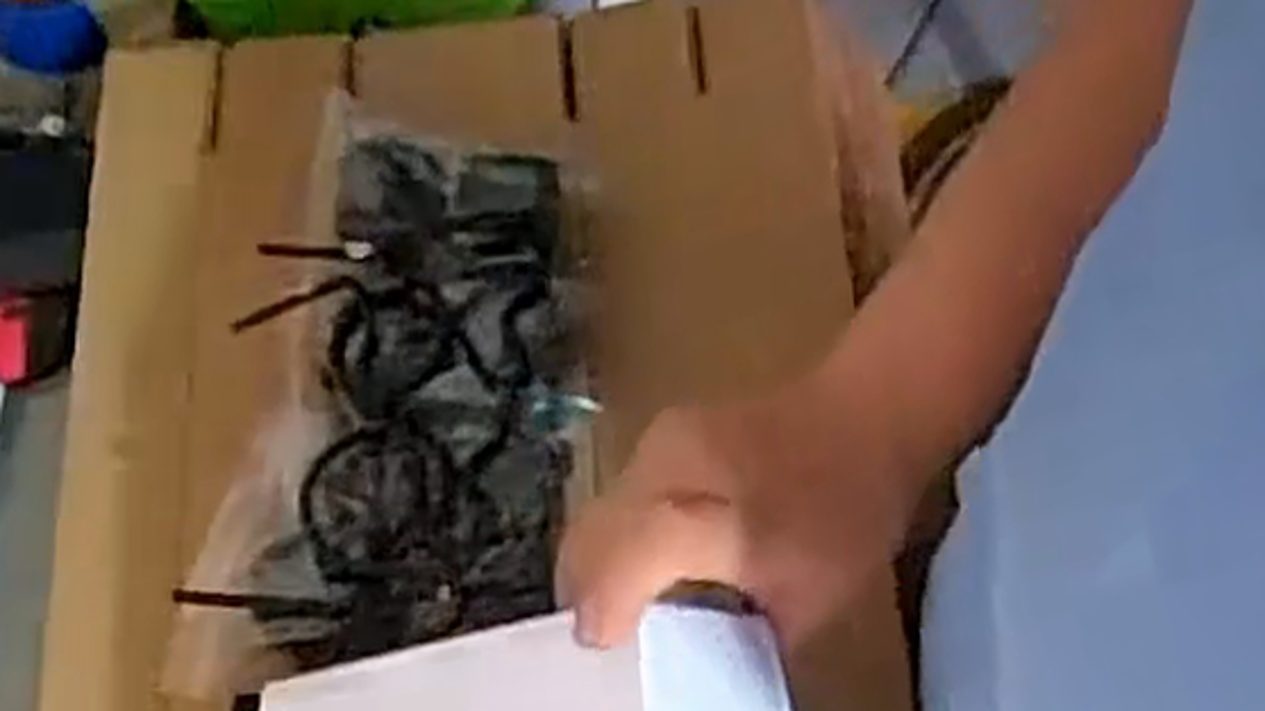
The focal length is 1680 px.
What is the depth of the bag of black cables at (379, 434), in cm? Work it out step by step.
Edge pixels: (337, 94), (207, 699)
Actual size ≈ 23.7 cm
Apparent size = √((337 − 207)² + (699 − 94)²) = 619 px
Depth = focal length × actual size / apparent size = 1680 × 23.7 / 619 = 64.3 cm
